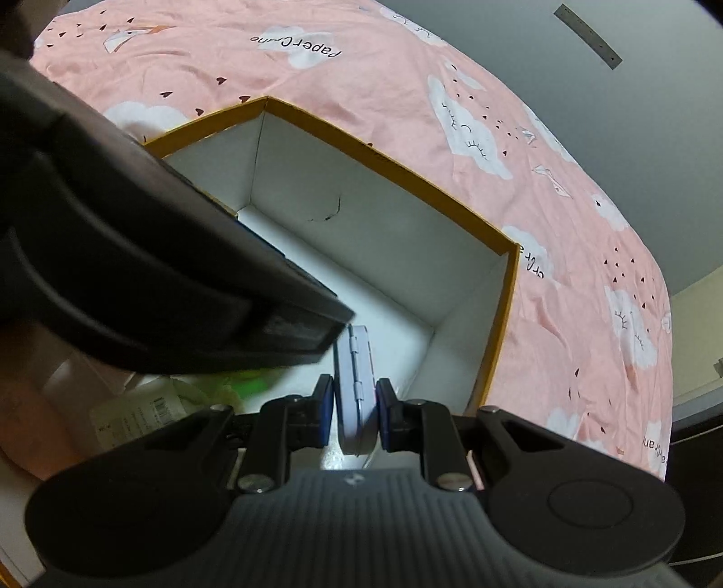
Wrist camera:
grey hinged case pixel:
(355, 383)
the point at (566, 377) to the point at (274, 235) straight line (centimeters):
30.6
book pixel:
Not in this picture.
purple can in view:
No.
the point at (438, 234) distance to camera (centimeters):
23.4
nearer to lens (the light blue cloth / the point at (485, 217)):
Not visible.
